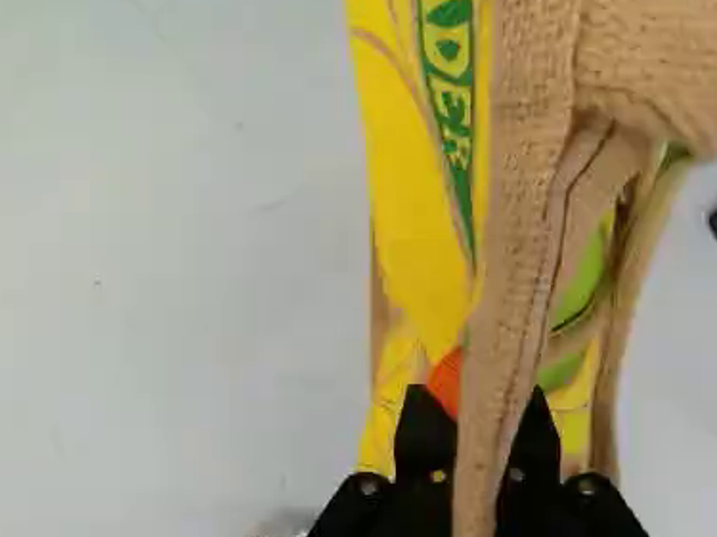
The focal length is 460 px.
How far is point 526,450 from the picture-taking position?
13.1cm

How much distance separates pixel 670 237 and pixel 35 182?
1.055 metres

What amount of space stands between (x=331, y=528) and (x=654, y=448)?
0.806 metres

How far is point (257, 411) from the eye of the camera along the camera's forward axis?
856 mm

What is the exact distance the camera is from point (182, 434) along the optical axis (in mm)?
893

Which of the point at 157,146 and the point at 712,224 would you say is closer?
the point at 712,224

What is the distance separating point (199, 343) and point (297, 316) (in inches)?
6.98

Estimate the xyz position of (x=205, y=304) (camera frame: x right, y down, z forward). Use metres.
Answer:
(-0.248, 0.064, 0.862)

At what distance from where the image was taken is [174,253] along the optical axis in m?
0.867

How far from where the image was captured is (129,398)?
2.990 feet

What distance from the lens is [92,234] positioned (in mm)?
899

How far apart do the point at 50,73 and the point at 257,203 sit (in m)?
0.388

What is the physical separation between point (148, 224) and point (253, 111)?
259 millimetres

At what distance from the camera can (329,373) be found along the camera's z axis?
2.684 ft

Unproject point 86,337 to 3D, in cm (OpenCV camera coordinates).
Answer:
(-45.3, 12.2, 92.0)

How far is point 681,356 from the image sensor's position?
66.2cm

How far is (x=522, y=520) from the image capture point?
0.105 m

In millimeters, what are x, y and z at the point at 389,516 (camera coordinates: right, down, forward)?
(8, 66, 120)

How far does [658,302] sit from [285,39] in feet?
2.423
